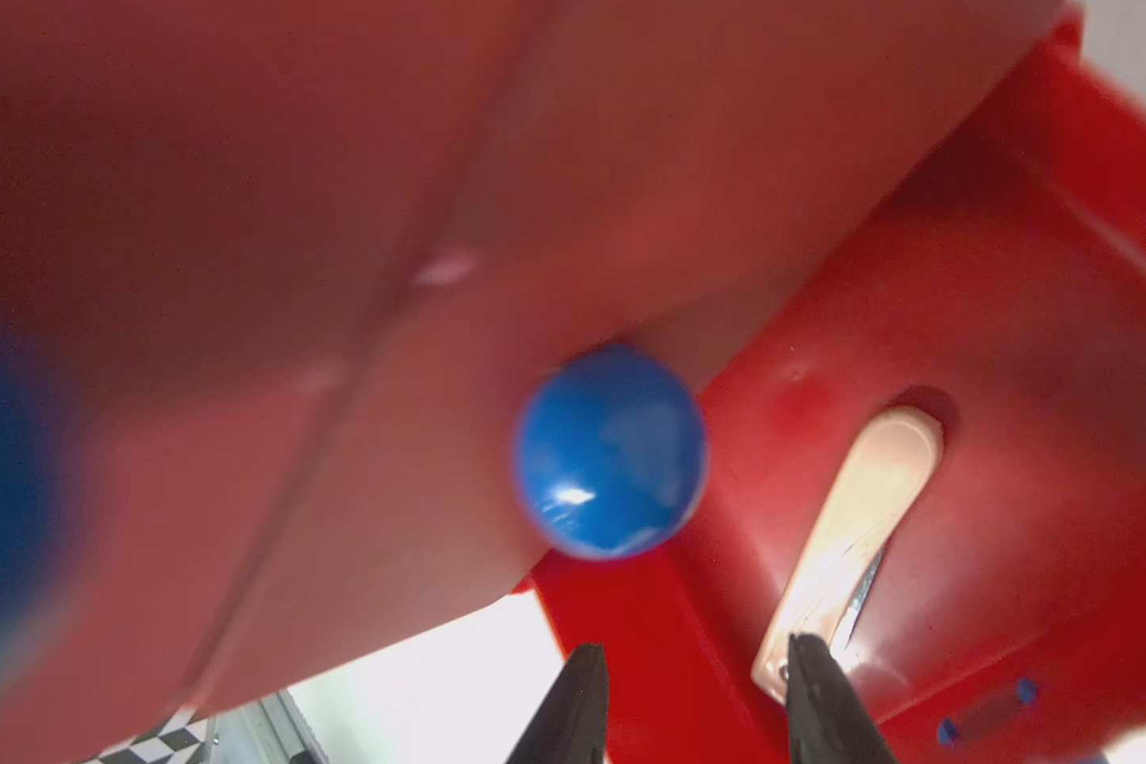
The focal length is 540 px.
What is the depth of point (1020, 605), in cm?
14.4
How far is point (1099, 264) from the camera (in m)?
0.136
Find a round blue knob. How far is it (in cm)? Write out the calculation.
Position in the image: (610, 435)
Opposite edges: (568, 363), (654, 547)
Span in the image = sqrt((654 - 568)^2 + (547 - 363)^2) = 203 px
Real span ≈ 2.9 cm
Depth = focal length * real span / span in the image = 540 * 2.9 / 203 = 7.7 cm
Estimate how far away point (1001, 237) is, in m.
0.148
